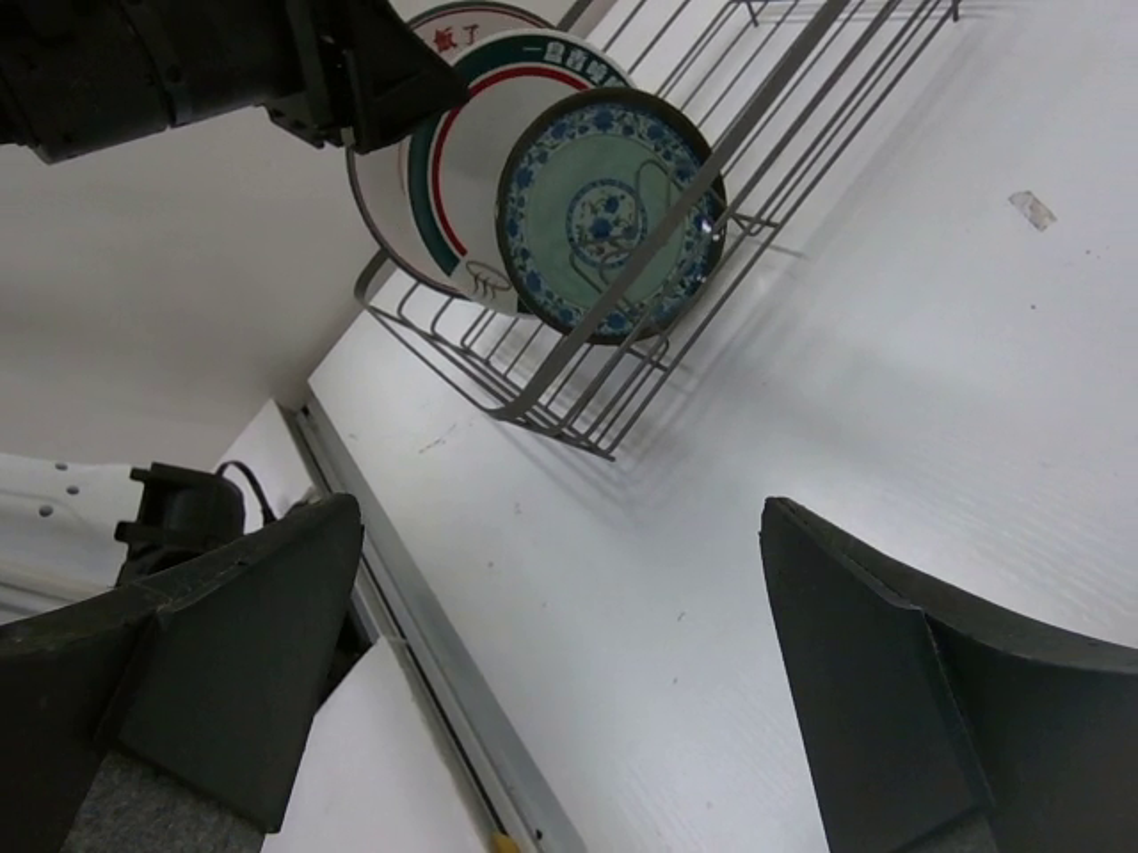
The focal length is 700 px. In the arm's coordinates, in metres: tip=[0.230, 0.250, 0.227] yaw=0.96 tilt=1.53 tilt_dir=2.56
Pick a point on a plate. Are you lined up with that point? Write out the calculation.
Plate: pixel (516, 71)
Going straight down, the gripper lands at: (867, 721)
Gap right in the image: about -0.085 m
Gap up in the image: about 0.370 m
Image right, in the arm's axes = (cos(yaw), sin(yaw)) = (cos(0.96), sin(0.96)) = (0.574, 0.819)
Image up, in the arm's axes = (-sin(yaw), cos(yaw)) = (-0.819, 0.574)
Move = gap right * image right + gap up * image up = -0.085 * (0.574, 0.819) + 0.370 * (-0.819, 0.574) = (-0.352, 0.143) m
Target = tip + move = (0.230, 0.250) + (-0.352, 0.143) = (-0.122, 0.393) m
Distance to move = sqrt((-0.352)^2 + 0.143^2) = 0.380 m
Lined up (within 0.02 m)? 0.380 >= 0.02, so no
